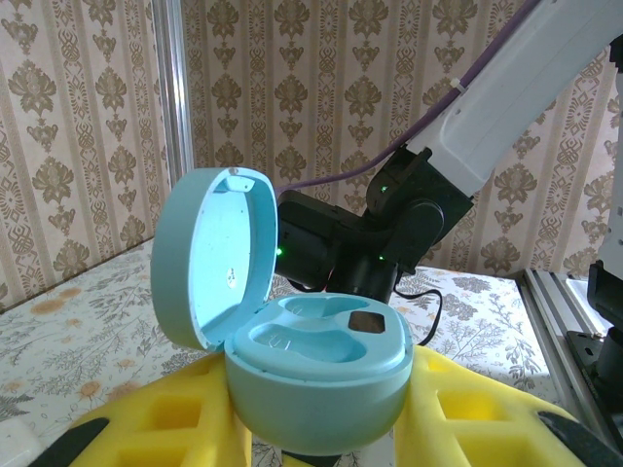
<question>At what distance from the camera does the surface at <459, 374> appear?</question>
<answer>approx. 3 in</answer>
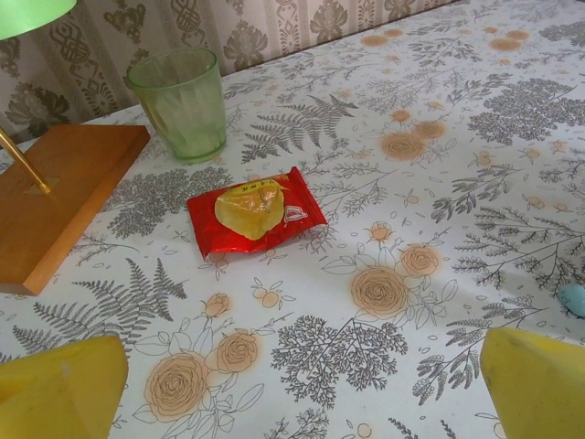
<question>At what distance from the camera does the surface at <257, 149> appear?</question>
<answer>approx. 15 in</answer>
